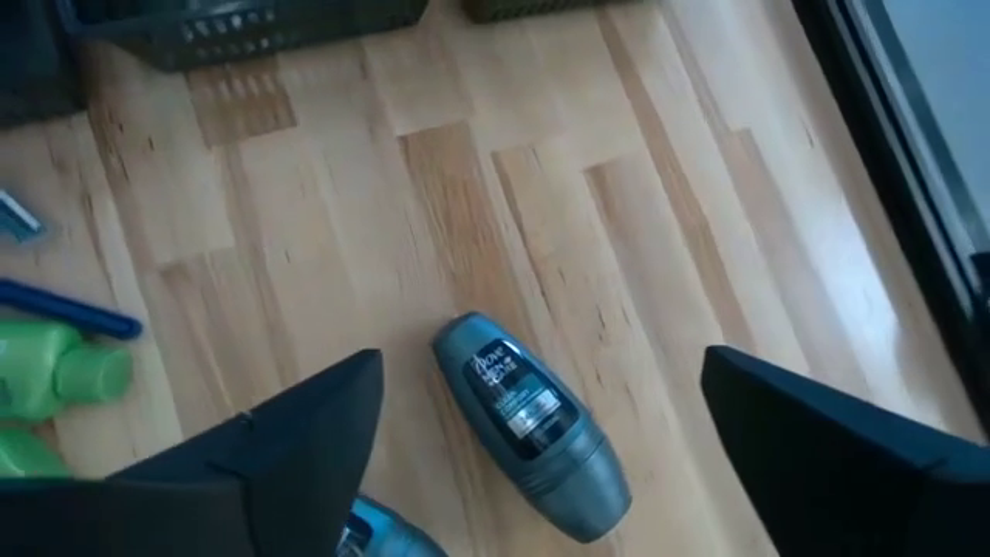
To avoid crossing, the arm entering from the image's left edge should take which object, the grey-blue oval roll-on at pixel (531, 421) or the thin blue stick at pixel (70, 310)?
=> The thin blue stick
If the gripper was sweeping rightward in the camera view to line up with the thin blue stick at pixel (70, 310) and stopped now, which describes its error, stopped short or overshot?
=> Overshot
